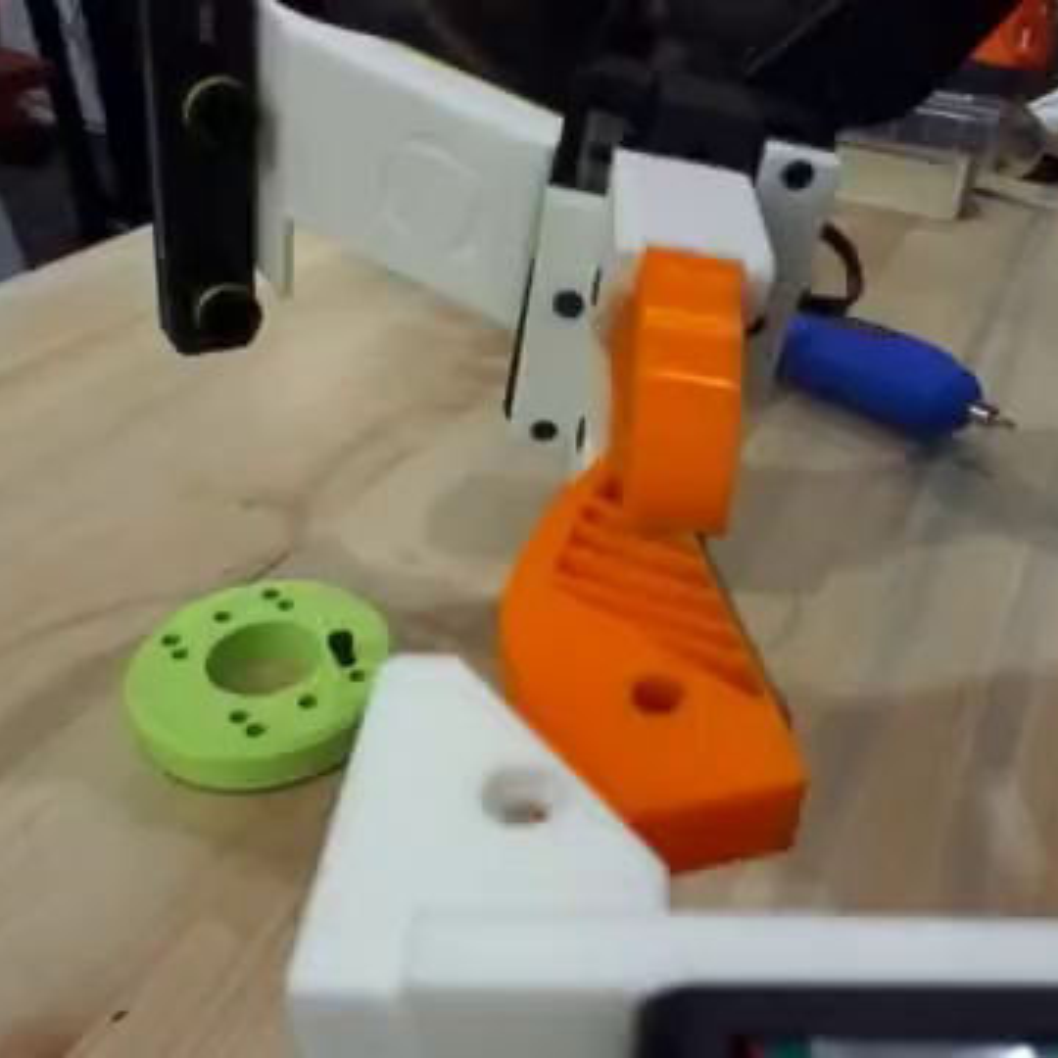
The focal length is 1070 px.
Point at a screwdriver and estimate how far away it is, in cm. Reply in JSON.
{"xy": [856, 365], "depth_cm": 55.3}
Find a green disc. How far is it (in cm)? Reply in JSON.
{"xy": [254, 671], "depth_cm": 38.6}
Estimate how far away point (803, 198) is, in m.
0.252
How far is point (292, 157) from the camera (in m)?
0.304
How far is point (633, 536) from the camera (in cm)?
18.4
